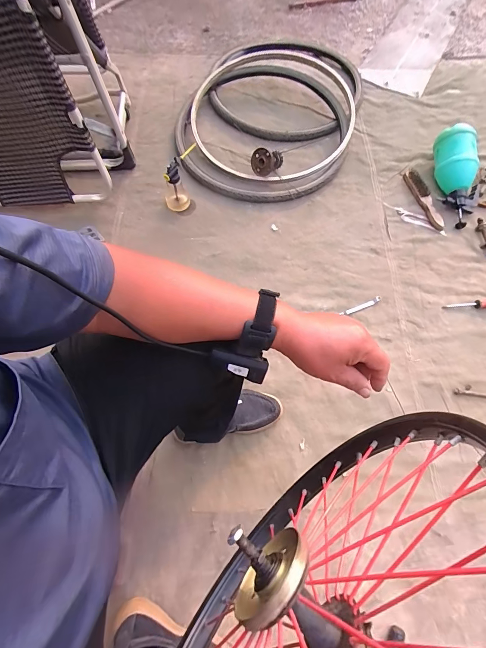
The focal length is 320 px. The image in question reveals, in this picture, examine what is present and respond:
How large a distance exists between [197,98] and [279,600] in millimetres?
1457

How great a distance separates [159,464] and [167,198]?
2.637ft

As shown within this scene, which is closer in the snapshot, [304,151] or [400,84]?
[304,151]

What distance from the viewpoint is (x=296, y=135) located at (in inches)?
44.44

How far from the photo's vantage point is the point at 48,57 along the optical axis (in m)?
0.720

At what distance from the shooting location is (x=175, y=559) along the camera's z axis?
0.687m

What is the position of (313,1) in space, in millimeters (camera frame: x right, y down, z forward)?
(304, -1390, 1372)

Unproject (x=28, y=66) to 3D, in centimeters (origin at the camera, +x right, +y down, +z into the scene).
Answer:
(-49.5, -59.4, 73.6)

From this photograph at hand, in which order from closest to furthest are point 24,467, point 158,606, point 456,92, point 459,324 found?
point 24,467 → point 158,606 → point 459,324 → point 456,92

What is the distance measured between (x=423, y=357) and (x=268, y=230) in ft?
1.956

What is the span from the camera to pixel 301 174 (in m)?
1.079

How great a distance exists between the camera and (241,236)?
1034mm

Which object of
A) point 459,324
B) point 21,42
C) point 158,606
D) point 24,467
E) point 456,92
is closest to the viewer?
point 24,467

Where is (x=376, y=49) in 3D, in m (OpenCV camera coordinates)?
(0.551, -1.129, 1.311)

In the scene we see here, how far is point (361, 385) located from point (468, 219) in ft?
3.128

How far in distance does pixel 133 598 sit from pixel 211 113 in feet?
4.981

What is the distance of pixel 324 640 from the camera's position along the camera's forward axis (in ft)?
0.822

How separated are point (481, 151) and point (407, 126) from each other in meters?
0.265

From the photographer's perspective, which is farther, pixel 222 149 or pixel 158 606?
pixel 222 149

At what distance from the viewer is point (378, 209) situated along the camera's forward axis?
105.0cm

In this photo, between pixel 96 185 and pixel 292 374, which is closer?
pixel 292 374

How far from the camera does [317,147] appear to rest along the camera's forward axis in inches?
43.71

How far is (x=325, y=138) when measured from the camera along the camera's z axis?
3.657 feet
